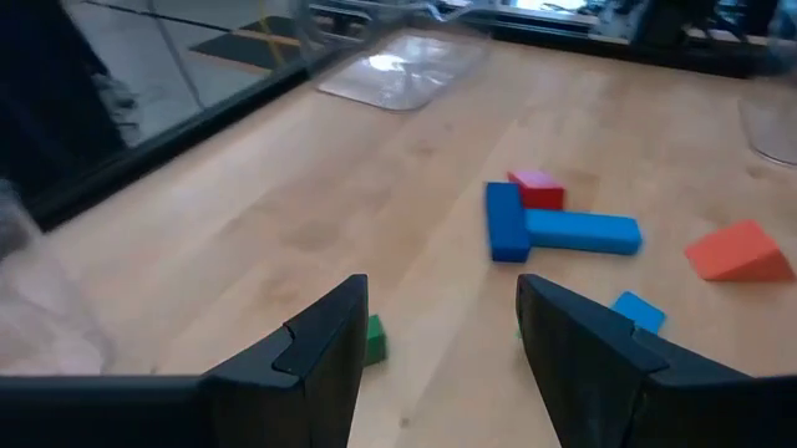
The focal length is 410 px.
Compared with the blue block at (590, 232), which side is the green block at (377, 337) on in the image, left or right?
Answer:
Left.
would the gripper's fingertips end up beyond the green block at (377, 337) after going 0.051 m forward? Write 1 for yes and 0 for no.
Answer:
0
As seen in the frame, should the green block at (377, 337) be carried up or down to reach the blue block at (590, 232)?
Answer:
Up.
